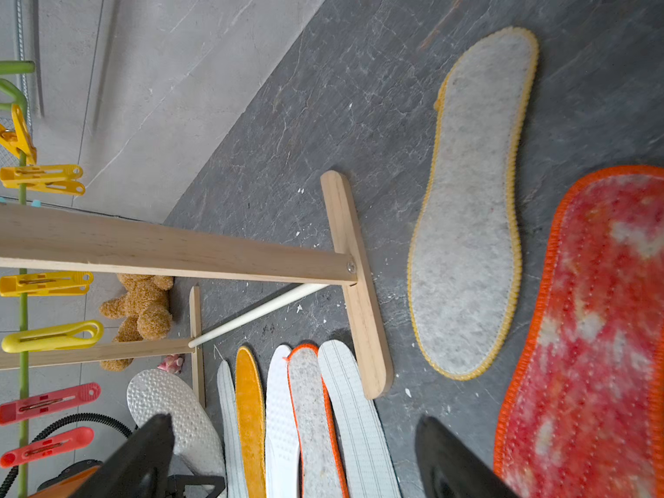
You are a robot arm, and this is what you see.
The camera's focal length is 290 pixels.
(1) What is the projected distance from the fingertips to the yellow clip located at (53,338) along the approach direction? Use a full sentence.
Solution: Only counting the approach direction, the yellow clip located at (53,338) is forward of the fingertip plane by 8.9 cm.
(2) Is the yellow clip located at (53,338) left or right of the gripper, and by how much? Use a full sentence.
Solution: Compared with the fingertips, the yellow clip located at (53,338) sits off to the side by 16.4 cm to the left.
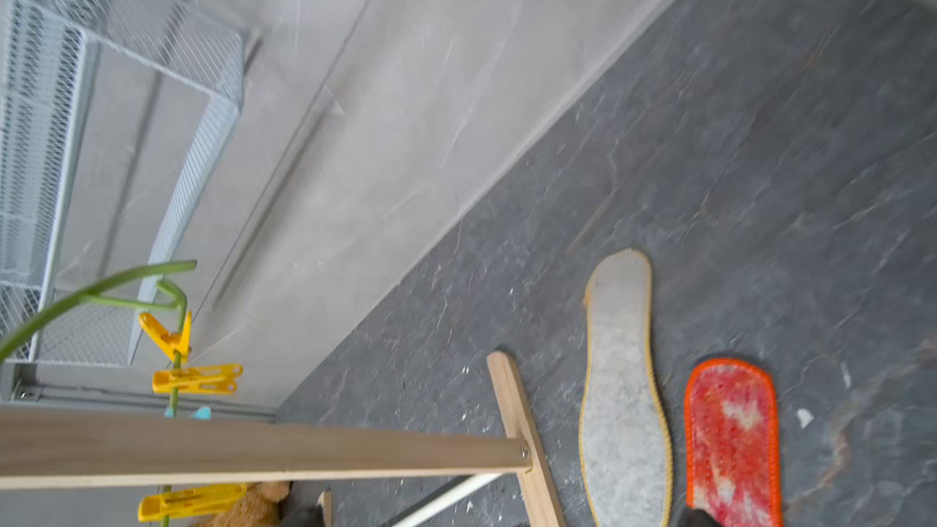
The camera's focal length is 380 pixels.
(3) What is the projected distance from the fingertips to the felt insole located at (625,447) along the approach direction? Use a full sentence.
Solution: Only counting the approach direction, the felt insole located at (625,447) is forward of the fingertip plane by 16.1 cm.
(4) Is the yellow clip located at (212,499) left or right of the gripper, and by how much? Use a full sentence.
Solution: Compared with the fingertips, the yellow clip located at (212,499) sits off to the side by 20.2 cm to the left.
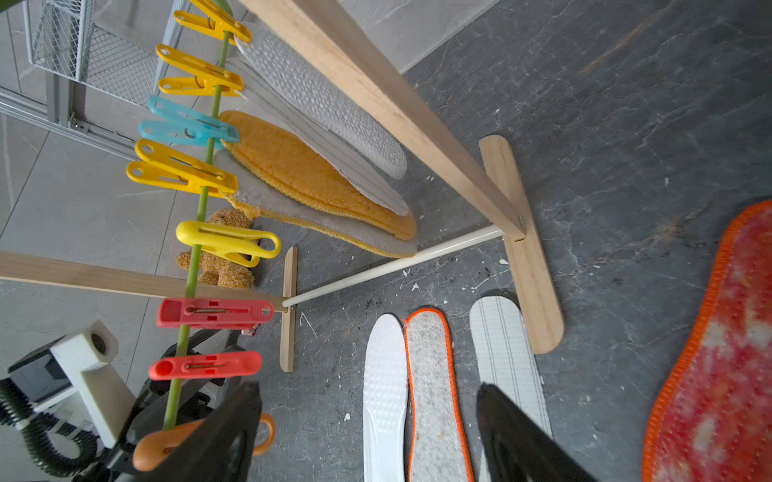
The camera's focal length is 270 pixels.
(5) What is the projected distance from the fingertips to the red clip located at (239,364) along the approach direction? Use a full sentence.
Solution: Only counting the approach direction, the red clip located at (239,364) is forward of the fingertip plane by 4.4 cm.
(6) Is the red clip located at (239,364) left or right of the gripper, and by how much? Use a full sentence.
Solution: Compared with the fingertips, the red clip located at (239,364) sits off to the side by 7.5 cm to the left.
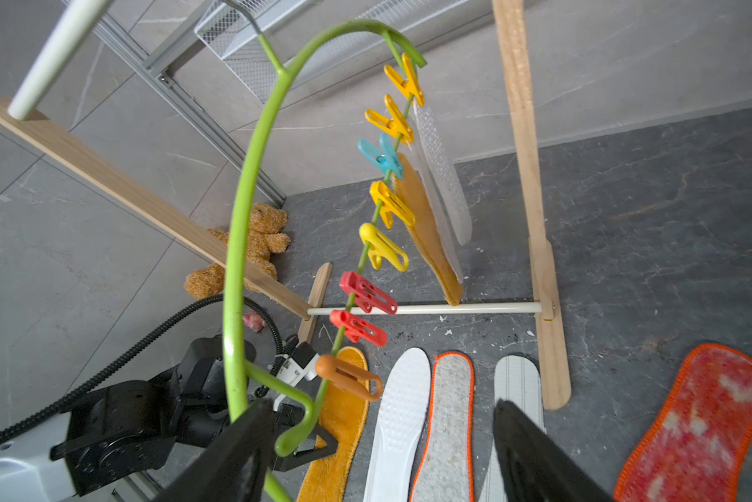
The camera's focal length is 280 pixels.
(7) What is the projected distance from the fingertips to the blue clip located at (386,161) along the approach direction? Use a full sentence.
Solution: Only counting the approach direction, the blue clip located at (386,161) is forward of the fingertip plane by 20.7 cm.
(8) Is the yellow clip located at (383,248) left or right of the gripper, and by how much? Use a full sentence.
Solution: Compared with the fingertips, the yellow clip located at (383,248) sits off to the side by 0.5 cm to the left.
